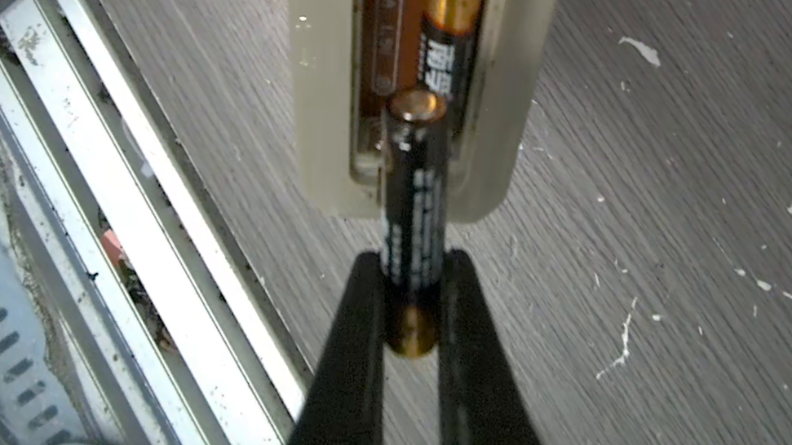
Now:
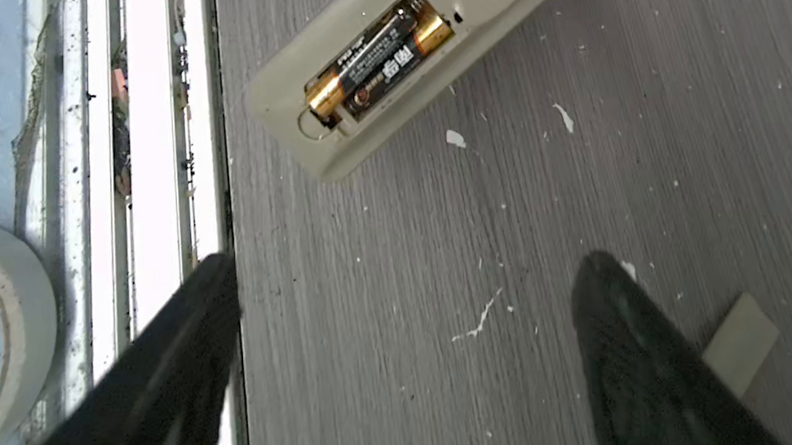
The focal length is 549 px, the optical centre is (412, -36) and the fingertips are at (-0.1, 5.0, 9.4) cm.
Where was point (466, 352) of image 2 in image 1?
[619, 386]
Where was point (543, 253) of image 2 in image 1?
[676, 236]
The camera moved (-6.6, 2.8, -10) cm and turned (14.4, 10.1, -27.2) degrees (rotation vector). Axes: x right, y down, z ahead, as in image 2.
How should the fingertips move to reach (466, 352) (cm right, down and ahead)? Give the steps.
In image 1: (619, 386)
Lens distortion: small
Without the rotation = (619, 386) rotated by (-14.4, -10.1, 27.2) degrees = (254, 692)
Shift in y = 692 - 352 = 340 px
Pixels from centre = 692 - (-36) = 728 px
Depth = (focal length * move down - pixels from centre * move ahead) / shift = (549 * 2.8 - 728 * (-10)) / 340 = (1537.2 - (-7280)) / 340 = 8817.2 / 340 = 25.9 cm
Right of the camera ≈ 2.6 cm
Down from the camera ≈ 17.2 cm
From the fingertips = (right, down, depth) - fingertips = (2.6, 17.2, 25.9) - (-0.1, 5.0, 9.4) = (2.7, 12.2, 16.5) cm
Between the fingers? no
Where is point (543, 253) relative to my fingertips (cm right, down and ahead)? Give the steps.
In image 1: (676, 236)
Lens distortion: small
Without the rotation = (676, 236) rotated by (-14.4, -10.1, 27.2) degrees = (402, 501)
Shift in y = 501 - 253 = 248 px
Pixels from centre = 501 - (-36) = 537 px
Depth = (focal length * move down - pixels from centre * move ahead) / shift = (549 * 2.8 - 537 * (-10)) / 248 = (1537.2 - (-5370)) / 248 = 6907.2 / 248 = 27.9 cm
Right of the camera ≈ 6.7 cm
Down from the camera ≈ 13.8 cm
From the fingertips = (right, down, depth) - fingertips = (6.7, 13.8, 27.9) - (-0.1, 5.0, 9.4) = (6.8, 8.8, 18.5) cm
Between the fingers? no
